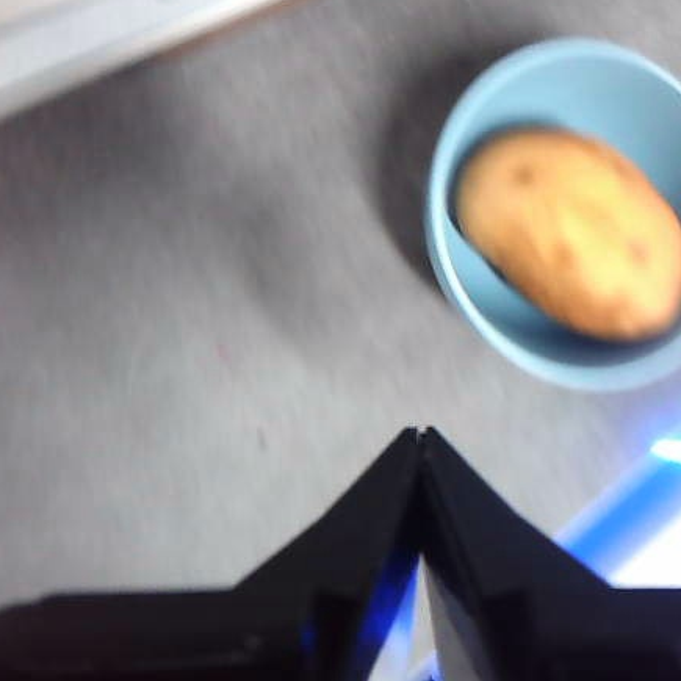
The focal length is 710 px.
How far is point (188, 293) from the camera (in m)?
0.263
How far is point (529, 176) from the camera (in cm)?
25.4
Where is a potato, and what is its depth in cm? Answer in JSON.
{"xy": [554, 205], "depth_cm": 25.1}
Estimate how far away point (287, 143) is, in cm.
27.6
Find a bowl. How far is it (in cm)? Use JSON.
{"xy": [597, 88], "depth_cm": 26.8}
